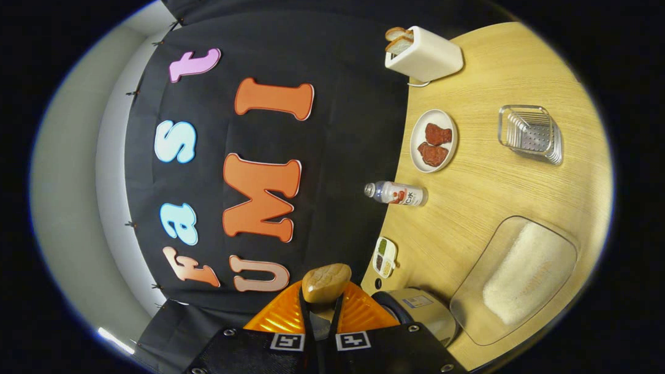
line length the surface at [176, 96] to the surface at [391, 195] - 93.5 centimeters.
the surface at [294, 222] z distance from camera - 76.6 centimeters.
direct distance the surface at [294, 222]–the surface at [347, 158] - 35.9 centimeters.
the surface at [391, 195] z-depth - 51.7 centimeters.
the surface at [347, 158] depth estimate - 72.8 centimeters.
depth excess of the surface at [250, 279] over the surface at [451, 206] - 38.1 centimeters.
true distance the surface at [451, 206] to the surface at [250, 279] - 95.6 centimeters.
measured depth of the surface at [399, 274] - 63.0 centimeters.
